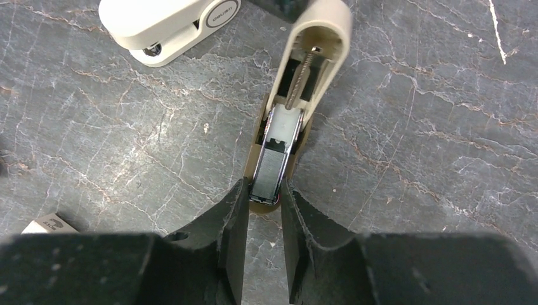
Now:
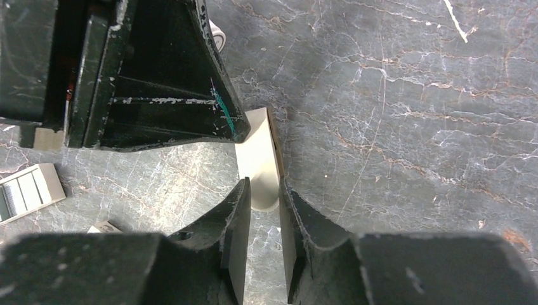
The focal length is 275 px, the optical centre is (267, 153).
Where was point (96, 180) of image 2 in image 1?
[45, 160]
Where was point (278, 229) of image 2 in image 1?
[272, 243]
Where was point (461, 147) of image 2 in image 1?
[479, 177]
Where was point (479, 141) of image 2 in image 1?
[498, 173]
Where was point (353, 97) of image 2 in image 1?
[377, 105]
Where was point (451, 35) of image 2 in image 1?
[491, 53]
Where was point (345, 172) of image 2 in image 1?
[356, 189]
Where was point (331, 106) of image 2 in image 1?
[352, 111]
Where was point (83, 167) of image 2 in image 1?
[27, 140]
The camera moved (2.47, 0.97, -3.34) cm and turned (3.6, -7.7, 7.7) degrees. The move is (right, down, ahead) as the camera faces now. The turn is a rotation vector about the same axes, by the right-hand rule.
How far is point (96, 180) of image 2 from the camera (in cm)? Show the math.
In image 1: (45, 160)
Lens distortion: small
Without the rotation = (45, 160) rotated by (-3.6, 7.7, -7.7) degrees = (103, 201)
Parallax in y = 201 - 180 = 21 px
Pixels from centre = 201 - 153 = 48 px
Depth = (focal length * move down - pixels from centre * move ahead) / parallax = (275 * 0.97 - 48 * (-3.34)) / 21 = (266.75 - (-160.32)) / 21 = 427.07 / 21 = 20.3 cm
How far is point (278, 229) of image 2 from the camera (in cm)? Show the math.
In image 1: (272, 243)
Lens distortion: small
Without the rotation = (272, 243) rotated by (-3.6, 7.7, -7.7) degrees = (323, 260)
Parallax in x = 323 - 278 = 45 px
Pixels from centre = 323 - 267 = 56 px
Depth = (focal length * move right - pixels from centre * move ahead) / parallax = (275 * 2.47 - 56 * (-3.34)) / 45 = (679.25 - (-187.04)) / 45 = 866.29 / 45 = 19.3 cm
